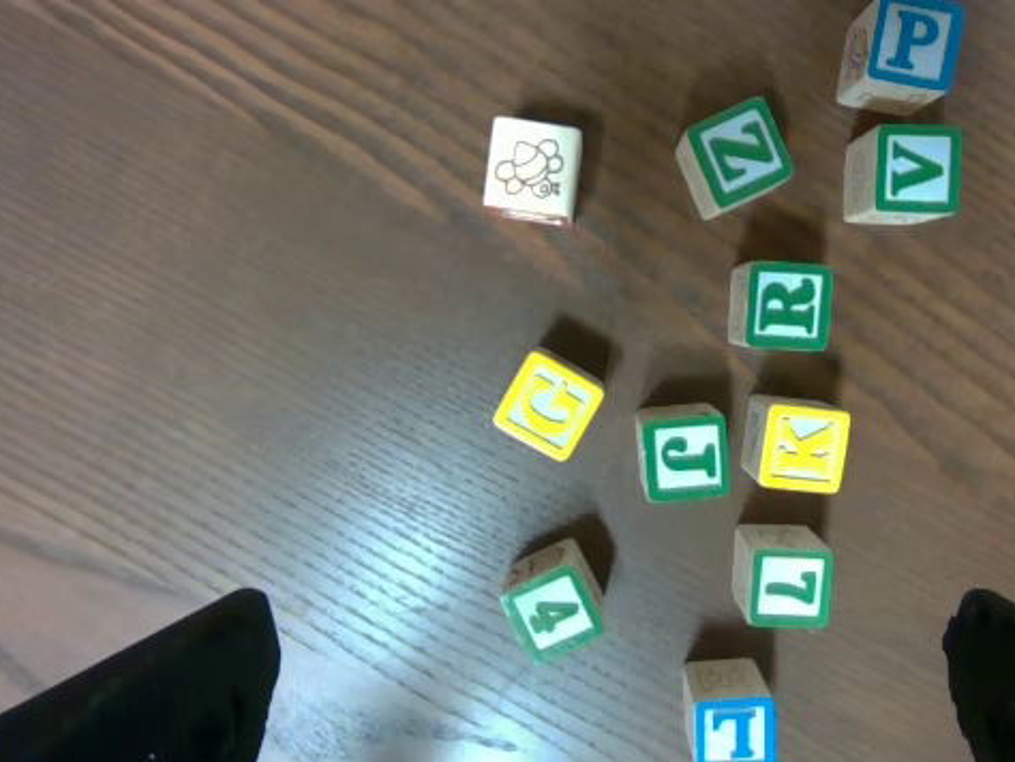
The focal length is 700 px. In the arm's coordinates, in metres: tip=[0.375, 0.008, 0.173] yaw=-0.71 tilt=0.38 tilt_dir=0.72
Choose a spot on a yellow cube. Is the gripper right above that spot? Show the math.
Yellow cube: at (551, 403)
Spot straight below the gripper: (579, 446)
Offset right in the picture ~ -0.010 m
Offset up in the picture ~ 0.015 m
Picture right, in the arm's axes = (cos(yaw), sin(yaw)) = (cos(-0.71), sin(-0.71)) = (0.758, -0.652)
Picture up, in the arm's axes = (-sin(yaw), cos(yaw)) = (0.652, 0.758)
Move = offset right * picture right + offset up * picture up = -0.010 * (0.758, -0.652) + 0.015 * (0.652, 0.758) = (0.002, 0.018) m
Goal = tip + move = (0.375, 0.008) + (0.002, 0.018) = (0.377, 0.026) m
Distance to move = sqrt(0.002**2 + 0.018**2) = 0.018 m
Lined up (within 0.02 m)? 0.018 < 0.02, so yes
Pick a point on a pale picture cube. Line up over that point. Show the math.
Pale picture cube: at (532, 148)
Spot straight below the gripper: (579, 446)
Offset right in the picture ~ -0.018 m
Offset up in the picture ~ 0.102 m
Picture right, in the arm's axes = (cos(yaw), sin(yaw)) = (cos(-0.71), sin(-0.71)) = (0.758, -0.652)
Picture up, in the arm's axes = (-sin(yaw), cos(yaw)) = (0.652, 0.758)
Move = offset right * picture right + offset up * picture up = -0.018 * (0.758, -0.652) + 0.102 * (0.652, 0.758) = (0.053, 0.089) m
Goal = tip + move = (0.375, 0.008) + (0.053, 0.089) = (0.428, 0.097) m
Distance to move = sqrt(0.053**2 + 0.089**2) = 0.104 m
Lined up before moving (within 0.02 m)? 0.104 >= 0.02, so no
